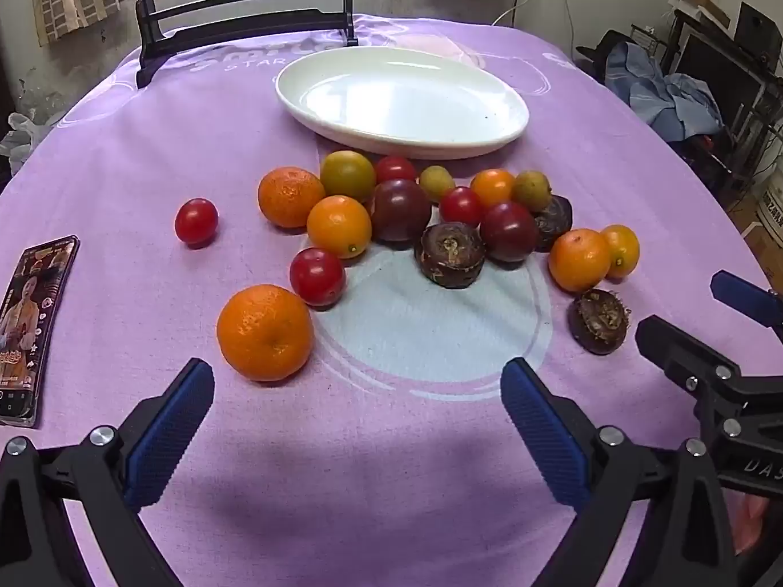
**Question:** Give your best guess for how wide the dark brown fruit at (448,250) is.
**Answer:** My estimate is 3.9 cm.

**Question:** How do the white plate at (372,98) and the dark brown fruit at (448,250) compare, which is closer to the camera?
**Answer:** The dark brown fruit is in front.

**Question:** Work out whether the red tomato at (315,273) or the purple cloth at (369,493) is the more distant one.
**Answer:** The red tomato, I'd say.

